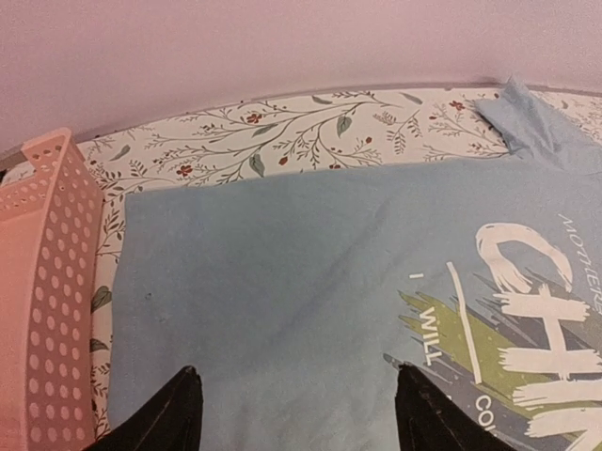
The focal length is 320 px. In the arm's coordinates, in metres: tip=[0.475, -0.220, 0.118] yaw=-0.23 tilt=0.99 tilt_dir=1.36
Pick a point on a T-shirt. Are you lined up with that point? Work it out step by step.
T-shirt: at (292, 286)
Going straight down, the gripper lands at: (303, 391)
Offset right in the image ≈ -0.008 m
Offset up in the image ≈ 0.075 m
Image right, in the arm's axes = (cos(yaw), sin(yaw)) = (cos(-0.23), sin(-0.23)) = (0.974, -0.228)
Image up, in the arm's axes = (-sin(yaw), cos(yaw)) = (0.228, 0.974)
Move = offset right * image right + offset up * image up = -0.008 * (0.974, -0.228) + 0.075 * (0.228, 0.974) = (0.009, 0.075) m
Target = tip + move = (0.475, -0.220) + (0.009, 0.075) = (0.484, -0.145) m
Distance to move = sqrt(0.009^2 + 0.075^2) = 0.076 m
Lined up (within 0.02 m)? 0.076 >= 0.02, so no
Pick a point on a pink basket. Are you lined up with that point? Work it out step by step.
Pink basket: at (51, 210)
Going straight down, the gripper lands at: (303, 391)
Offset right in the image ≈ -0.181 m
Offset up in the image ≈ 0.097 m
Image right, in the arm's axes = (cos(yaw), sin(yaw)) = (cos(-0.23), sin(-0.23)) = (0.974, -0.228)
Image up, in the arm's axes = (-sin(yaw), cos(yaw)) = (0.228, 0.974)
Move = offset right * image right + offset up * image up = -0.181 * (0.974, -0.228) + 0.097 * (0.228, 0.974) = (-0.154, 0.136) m
Target = tip + move = (0.475, -0.220) + (-0.154, 0.136) = (0.321, -0.084) m
Distance to move = sqrt((-0.154)^2 + 0.136^2) = 0.205 m
Lined up (within 0.02 m)? 0.205 >= 0.02, so no
